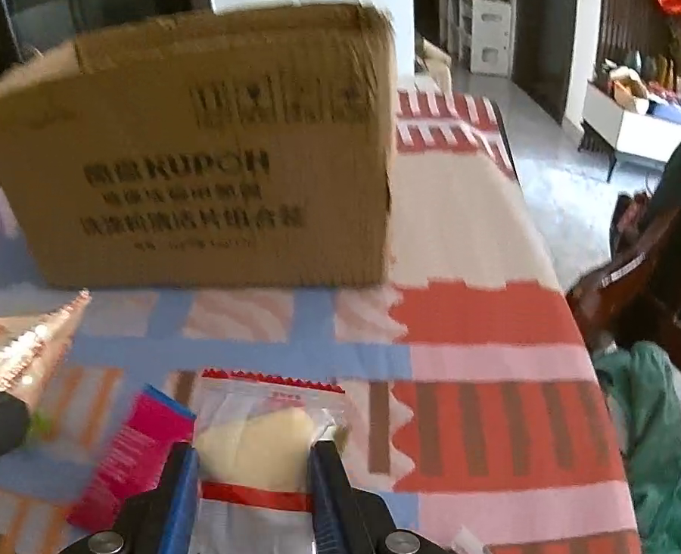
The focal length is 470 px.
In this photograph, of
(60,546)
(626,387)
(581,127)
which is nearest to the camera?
(60,546)

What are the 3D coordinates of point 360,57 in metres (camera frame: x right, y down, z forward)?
(0.012, -0.096, 0.190)

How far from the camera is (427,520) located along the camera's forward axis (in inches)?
6.96

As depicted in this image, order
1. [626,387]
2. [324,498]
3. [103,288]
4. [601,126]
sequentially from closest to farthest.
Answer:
[324,498], [103,288], [626,387], [601,126]

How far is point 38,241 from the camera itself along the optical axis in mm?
254

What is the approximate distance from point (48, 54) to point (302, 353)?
0.28 m

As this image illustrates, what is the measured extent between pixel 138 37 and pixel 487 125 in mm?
392

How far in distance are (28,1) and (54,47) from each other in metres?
0.22

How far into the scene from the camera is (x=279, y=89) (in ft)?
0.66

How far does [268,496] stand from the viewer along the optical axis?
10.5 centimetres

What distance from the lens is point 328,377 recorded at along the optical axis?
0.23 m

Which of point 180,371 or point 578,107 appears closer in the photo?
point 180,371

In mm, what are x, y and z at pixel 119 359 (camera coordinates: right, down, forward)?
(-125, 46, 242)

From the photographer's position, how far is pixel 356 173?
0.23 meters

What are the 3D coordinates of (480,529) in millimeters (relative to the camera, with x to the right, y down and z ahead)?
(64, 104, 173)

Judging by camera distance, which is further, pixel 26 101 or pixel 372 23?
pixel 372 23

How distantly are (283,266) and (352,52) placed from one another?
13.1cm

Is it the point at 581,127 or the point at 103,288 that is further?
the point at 581,127

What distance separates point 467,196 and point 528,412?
20.5 centimetres

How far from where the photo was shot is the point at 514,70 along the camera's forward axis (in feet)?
10.18

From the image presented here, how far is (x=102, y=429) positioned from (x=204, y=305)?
0.326 ft

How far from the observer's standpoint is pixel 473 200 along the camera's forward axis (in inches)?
14.53

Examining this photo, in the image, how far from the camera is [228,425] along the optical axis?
0.12 meters
